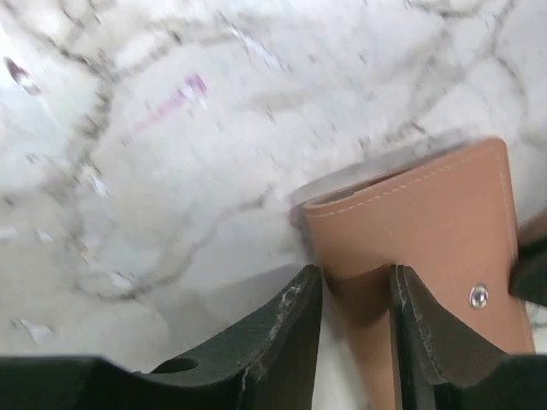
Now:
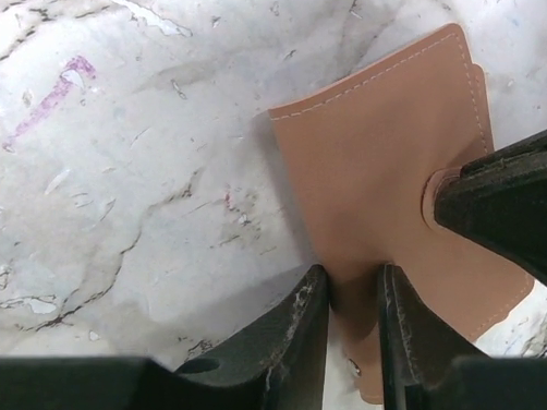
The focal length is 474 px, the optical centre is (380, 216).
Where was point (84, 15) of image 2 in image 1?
[208, 42]
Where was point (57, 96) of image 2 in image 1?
[172, 105]
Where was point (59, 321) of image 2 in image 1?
[132, 296]
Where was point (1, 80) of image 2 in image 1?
[132, 86]
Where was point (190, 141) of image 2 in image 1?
[270, 159]
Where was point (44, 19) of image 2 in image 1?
[176, 41]
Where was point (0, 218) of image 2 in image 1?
[105, 200]
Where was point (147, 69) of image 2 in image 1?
[248, 93]
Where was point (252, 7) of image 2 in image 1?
[344, 52]
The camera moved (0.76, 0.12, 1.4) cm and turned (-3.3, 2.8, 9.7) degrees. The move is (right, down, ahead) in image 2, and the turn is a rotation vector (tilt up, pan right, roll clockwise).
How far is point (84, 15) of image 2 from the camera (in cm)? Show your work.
Same point in image 1: (208, 42)
Lens distortion: small
With the camera's turn undone = (208, 42) rotated by (3.3, -2.8, -9.7) degrees = (147, 42)
Shift in x = 147 - 84 = 63 px
Pixels from centre = 147 - 380 = -233 px
Depth = (focal length * move right - pixels from centre * move ahead) / shift = (474 * 0.76 - (-233) * 1.4) / 63 = (360.24 - (-326.2)) / 63 = 686.44 / 63 = 10.9 cm
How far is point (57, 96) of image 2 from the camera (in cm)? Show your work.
Same point in image 1: (172, 105)
Lens distortion: small
With the camera's turn undone = (172, 105) rotated by (3.3, -2.8, -9.7) degrees = (122, 113)
Shift in x = 122 - 57 = 65 px
Pixels from centre = 122 - 380 = -258 px
Depth = (focal length * move right - pixels from centre * move ahead) / shift = (474 * 0.76 - (-258) * 1.4) / 65 = (360.24 - (-361.2)) / 65 = 721.44 / 65 = 11.1 cm
